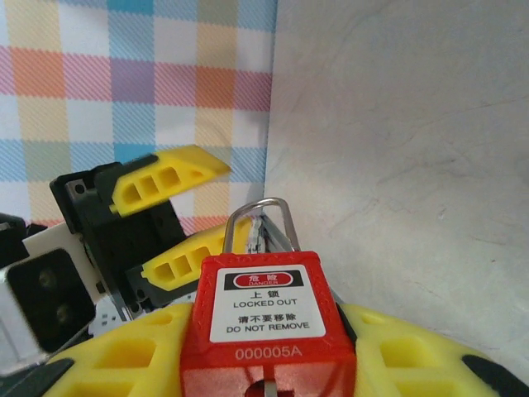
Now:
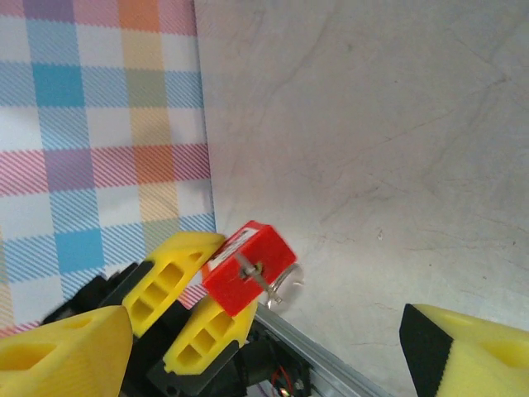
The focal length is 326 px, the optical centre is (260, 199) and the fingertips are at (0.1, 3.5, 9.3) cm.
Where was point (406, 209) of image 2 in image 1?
[483, 193]
